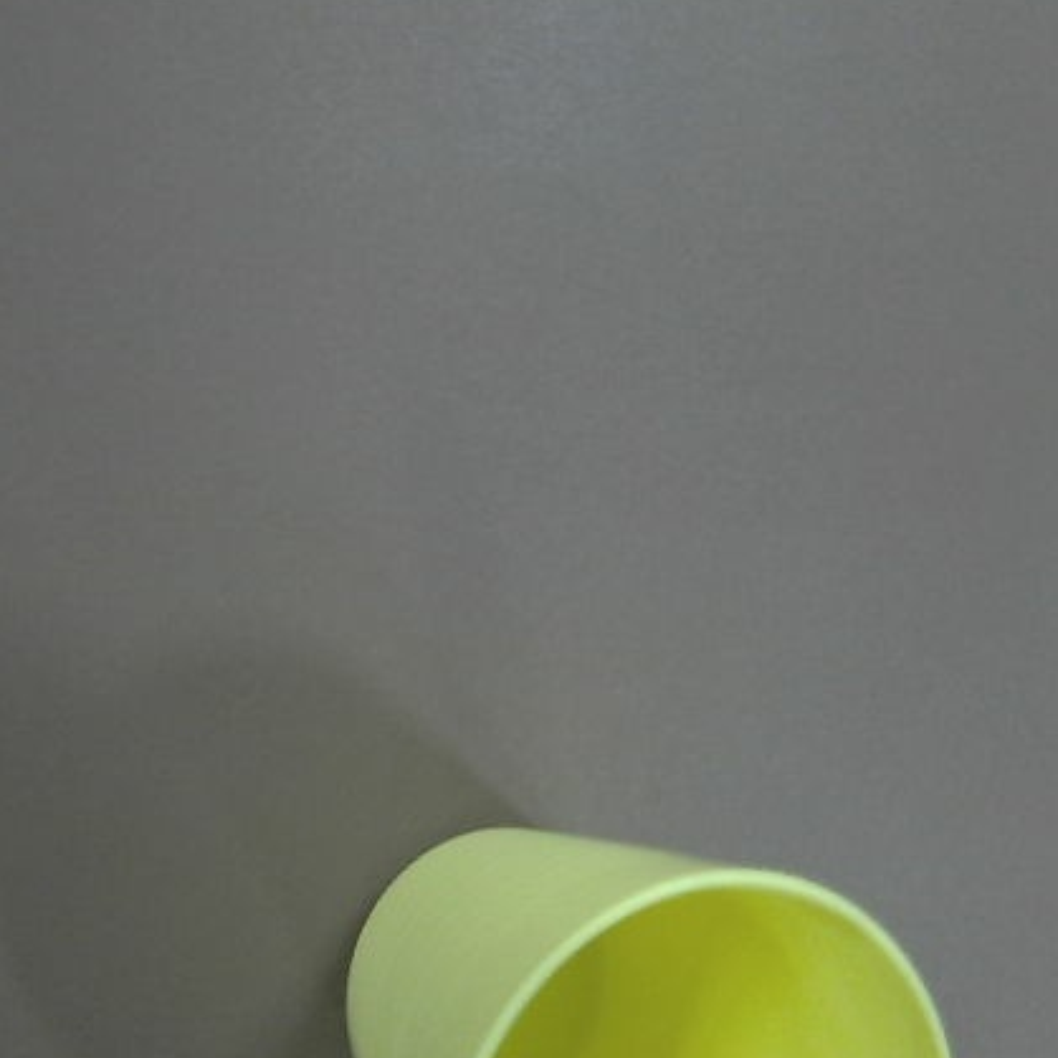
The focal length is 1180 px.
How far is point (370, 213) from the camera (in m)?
0.22
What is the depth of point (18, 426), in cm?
20.0
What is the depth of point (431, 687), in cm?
22.3
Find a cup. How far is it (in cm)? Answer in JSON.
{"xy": [591, 988], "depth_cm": 21.4}
